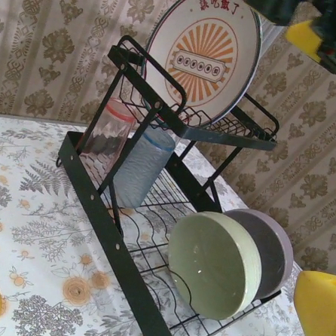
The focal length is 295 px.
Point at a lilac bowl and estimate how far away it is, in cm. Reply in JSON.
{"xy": [269, 252], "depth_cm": 45.6}
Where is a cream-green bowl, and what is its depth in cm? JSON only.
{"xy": [212, 263], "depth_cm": 46.5}
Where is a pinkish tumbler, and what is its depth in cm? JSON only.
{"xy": [107, 135], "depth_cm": 50.3}
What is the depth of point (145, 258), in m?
0.49
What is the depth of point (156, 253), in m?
0.53
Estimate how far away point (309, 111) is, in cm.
78.2
